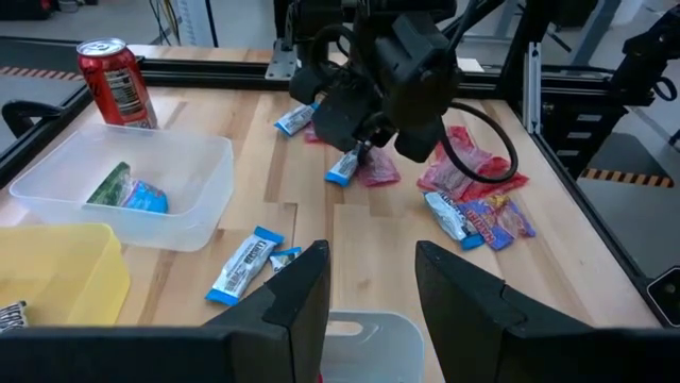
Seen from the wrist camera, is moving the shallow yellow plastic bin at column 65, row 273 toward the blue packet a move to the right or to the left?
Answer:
right
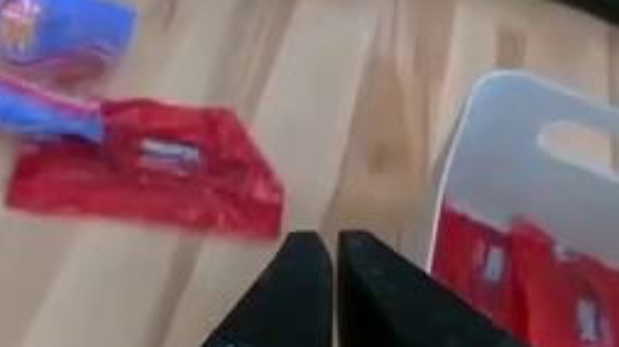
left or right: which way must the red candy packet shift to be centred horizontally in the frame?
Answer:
right
